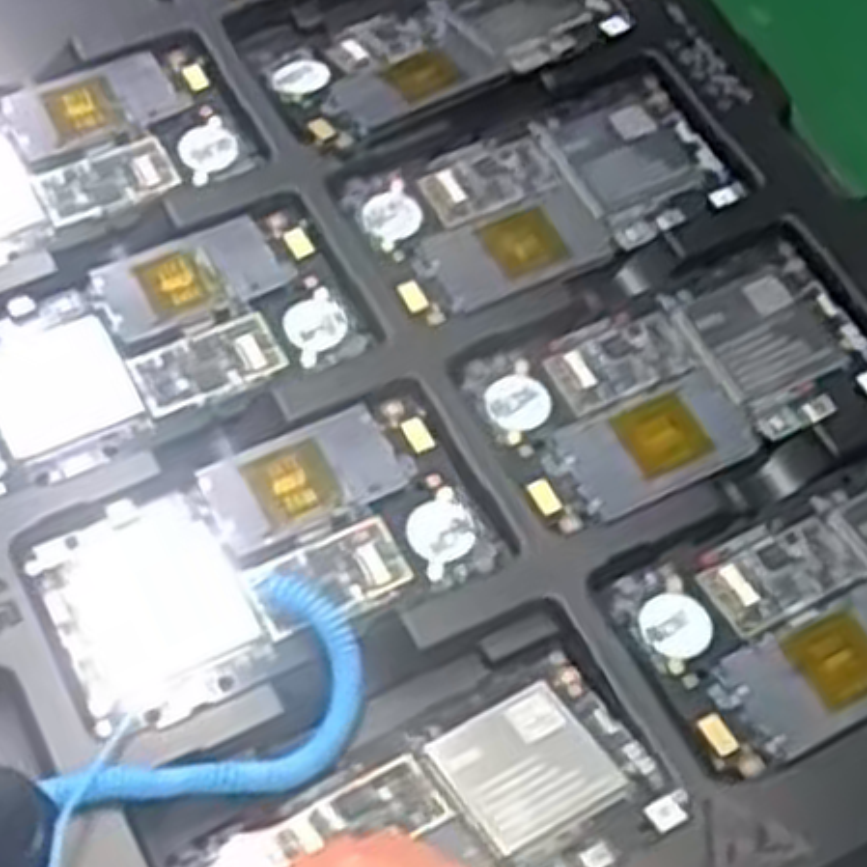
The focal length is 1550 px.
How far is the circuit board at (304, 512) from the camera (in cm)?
44.7
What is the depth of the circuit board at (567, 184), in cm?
52.0
